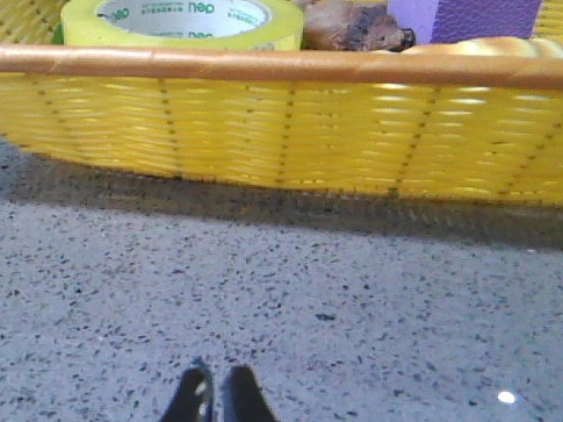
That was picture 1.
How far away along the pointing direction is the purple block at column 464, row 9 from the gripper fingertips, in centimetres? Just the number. 23.1
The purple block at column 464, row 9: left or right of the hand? right
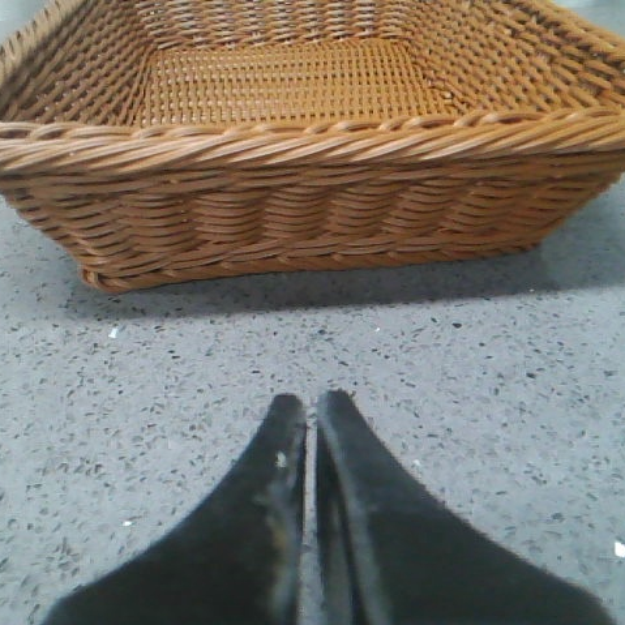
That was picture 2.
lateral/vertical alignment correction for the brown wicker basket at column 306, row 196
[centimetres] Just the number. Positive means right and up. 0.2, 2.8
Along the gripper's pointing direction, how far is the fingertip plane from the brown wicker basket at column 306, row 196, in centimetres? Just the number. 10.1
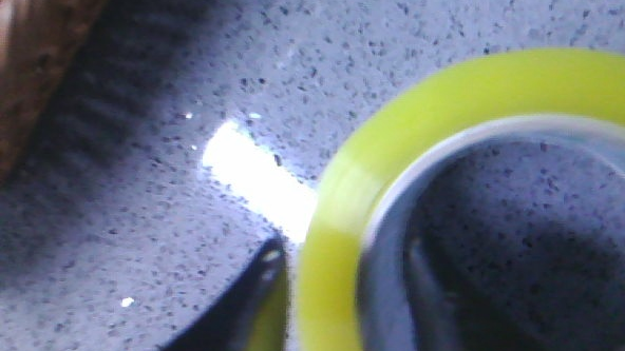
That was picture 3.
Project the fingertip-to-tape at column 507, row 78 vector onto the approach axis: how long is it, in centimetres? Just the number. 2.2
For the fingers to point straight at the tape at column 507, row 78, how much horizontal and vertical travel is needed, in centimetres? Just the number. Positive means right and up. 3.9, 4.0
